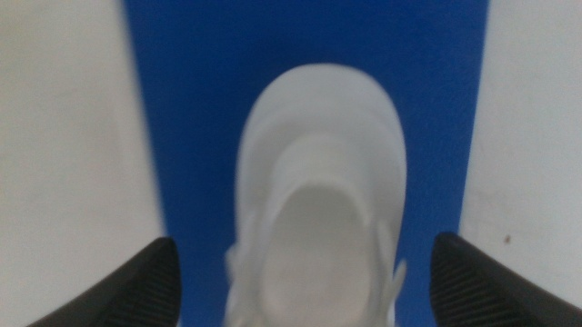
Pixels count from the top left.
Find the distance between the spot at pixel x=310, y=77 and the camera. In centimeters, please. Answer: It's about 13.7 cm away.
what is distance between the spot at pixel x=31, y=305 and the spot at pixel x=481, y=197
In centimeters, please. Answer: The distance is about 20.0 cm.
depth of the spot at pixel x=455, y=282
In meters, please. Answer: The depth is 0.102 m.
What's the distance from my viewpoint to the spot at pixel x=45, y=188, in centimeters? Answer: Looks like 16.6 cm.
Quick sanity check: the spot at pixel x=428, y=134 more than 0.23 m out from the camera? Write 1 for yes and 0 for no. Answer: 0
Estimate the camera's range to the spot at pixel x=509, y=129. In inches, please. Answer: Roughly 5.4 in.
